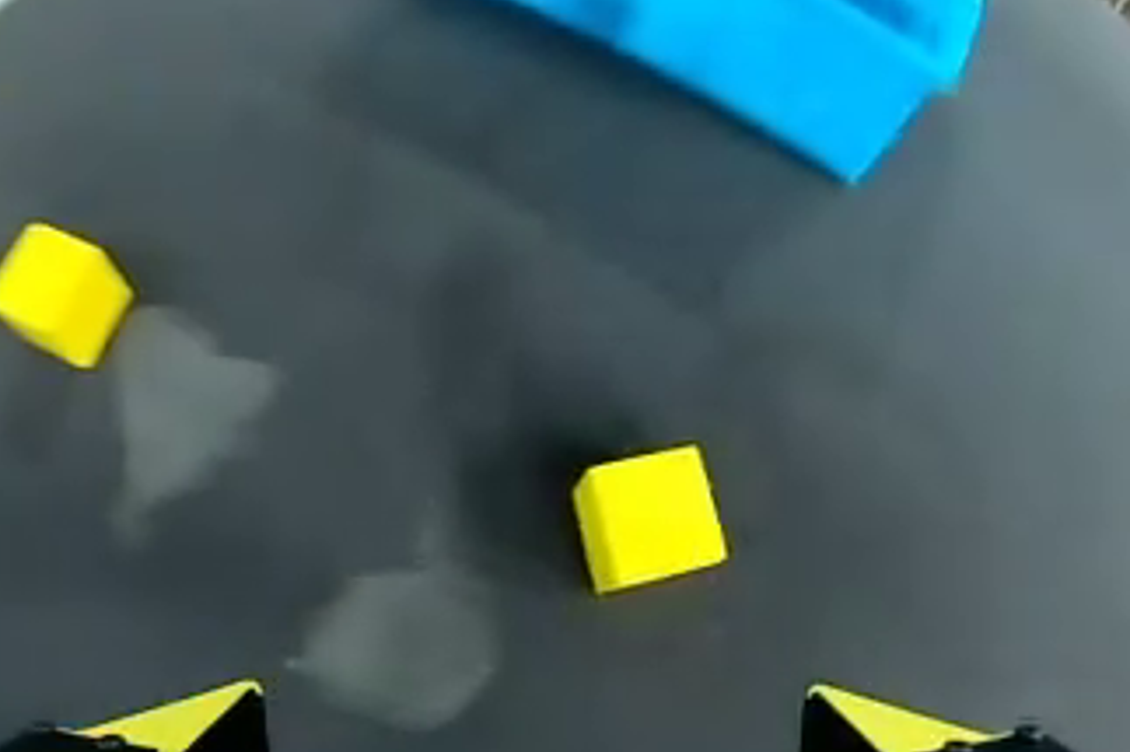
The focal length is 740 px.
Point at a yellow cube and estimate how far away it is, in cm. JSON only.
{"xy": [648, 519], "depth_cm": 18.0}
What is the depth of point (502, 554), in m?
0.205
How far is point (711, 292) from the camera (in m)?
0.237
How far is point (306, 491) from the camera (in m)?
0.204
